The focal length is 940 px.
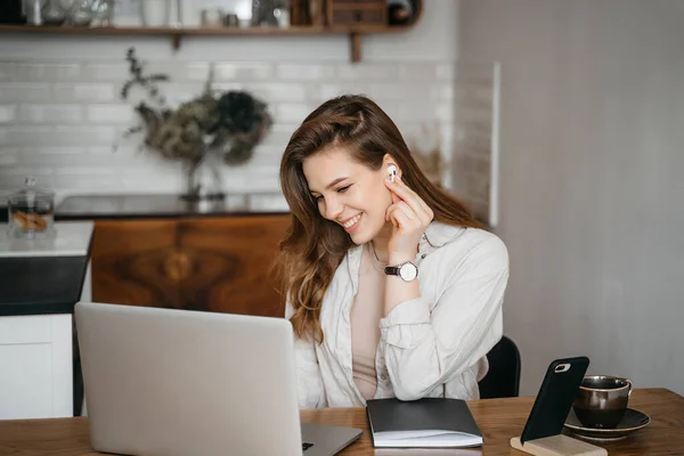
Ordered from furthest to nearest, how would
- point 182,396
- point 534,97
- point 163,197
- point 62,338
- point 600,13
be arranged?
point 163,197 > point 534,97 > point 600,13 > point 62,338 > point 182,396

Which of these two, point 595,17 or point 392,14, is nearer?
point 595,17

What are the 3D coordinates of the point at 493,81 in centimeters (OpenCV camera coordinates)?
(66, -64, 414)

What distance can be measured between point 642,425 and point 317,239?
0.95 m

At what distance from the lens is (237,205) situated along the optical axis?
14.1 feet

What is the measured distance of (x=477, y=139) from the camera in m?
4.42

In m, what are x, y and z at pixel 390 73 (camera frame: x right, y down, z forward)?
(0.25, -0.78, 4.79)

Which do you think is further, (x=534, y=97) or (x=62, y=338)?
(x=534, y=97)

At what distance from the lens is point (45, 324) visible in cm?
235

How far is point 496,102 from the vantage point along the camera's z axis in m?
4.12

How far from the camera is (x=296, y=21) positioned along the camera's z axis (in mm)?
4637

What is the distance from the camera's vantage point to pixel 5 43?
4.52m

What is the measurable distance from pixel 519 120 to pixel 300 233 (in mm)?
1779

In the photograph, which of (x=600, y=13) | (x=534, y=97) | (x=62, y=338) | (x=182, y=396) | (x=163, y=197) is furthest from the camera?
(x=163, y=197)

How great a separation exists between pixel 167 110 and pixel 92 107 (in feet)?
1.19

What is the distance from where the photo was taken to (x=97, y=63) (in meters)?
4.57

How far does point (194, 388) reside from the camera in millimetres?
1542

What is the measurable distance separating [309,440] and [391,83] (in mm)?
3325

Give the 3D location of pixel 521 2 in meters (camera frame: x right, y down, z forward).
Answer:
(0.73, -0.92, 3.85)

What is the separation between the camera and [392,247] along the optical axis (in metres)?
2.03

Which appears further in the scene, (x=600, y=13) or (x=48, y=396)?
(x=600, y=13)

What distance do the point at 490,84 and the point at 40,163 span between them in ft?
7.20

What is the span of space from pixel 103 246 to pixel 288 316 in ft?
6.30
